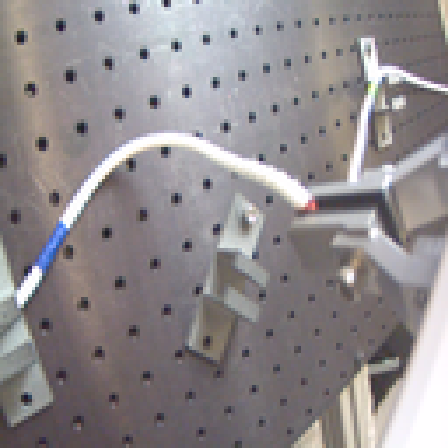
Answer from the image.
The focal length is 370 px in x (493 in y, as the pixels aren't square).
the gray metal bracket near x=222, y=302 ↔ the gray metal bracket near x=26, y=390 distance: 126mm
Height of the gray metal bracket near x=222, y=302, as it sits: 28mm
